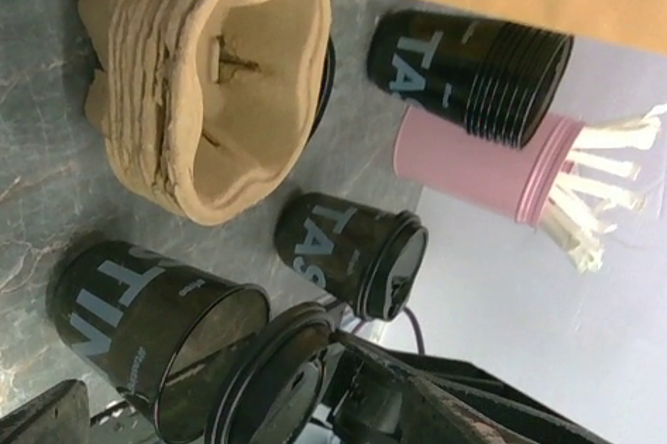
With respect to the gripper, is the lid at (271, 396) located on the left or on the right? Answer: Right
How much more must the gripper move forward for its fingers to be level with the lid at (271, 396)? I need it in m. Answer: 0.054 m
